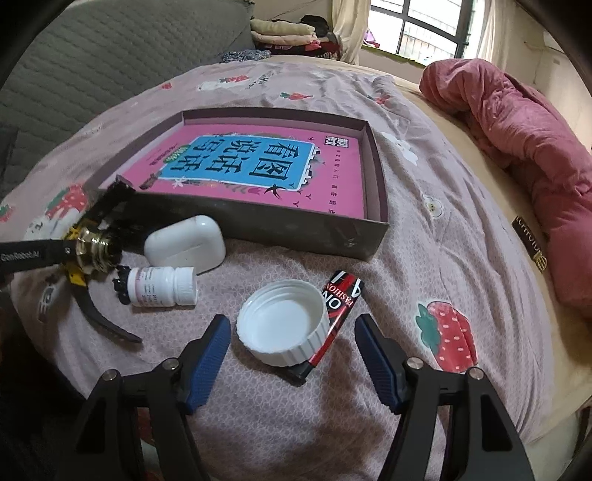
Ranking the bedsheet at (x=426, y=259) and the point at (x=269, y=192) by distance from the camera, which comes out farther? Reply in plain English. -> The point at (x=269, y=192) is further away.
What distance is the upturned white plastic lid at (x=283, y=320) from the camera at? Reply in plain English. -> That's 12.4 cm.
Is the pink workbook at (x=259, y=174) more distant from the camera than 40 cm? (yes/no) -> No.
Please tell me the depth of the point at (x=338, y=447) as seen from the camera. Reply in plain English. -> 9.2 cm or so.
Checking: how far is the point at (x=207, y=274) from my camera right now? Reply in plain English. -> Somewhere near 15.7 cm.
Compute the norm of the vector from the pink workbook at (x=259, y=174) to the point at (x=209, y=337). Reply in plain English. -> roughly 16.8 cm
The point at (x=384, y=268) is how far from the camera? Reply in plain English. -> 15.6 cm from the camera.
